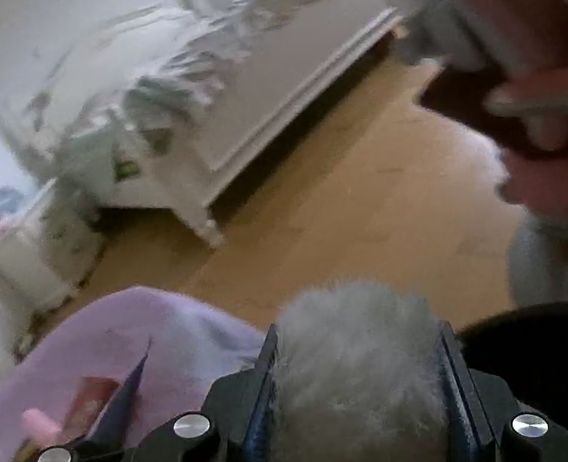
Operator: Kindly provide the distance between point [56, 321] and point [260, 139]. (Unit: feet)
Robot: 5.6 feet
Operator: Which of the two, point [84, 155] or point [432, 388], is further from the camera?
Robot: Point [84, 155]
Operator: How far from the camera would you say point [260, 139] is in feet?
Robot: 6.9 feet
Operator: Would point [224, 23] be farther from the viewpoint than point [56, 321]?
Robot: No
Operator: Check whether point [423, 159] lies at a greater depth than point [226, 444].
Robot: Yes
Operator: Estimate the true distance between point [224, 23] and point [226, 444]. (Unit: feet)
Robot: 6.8 feet
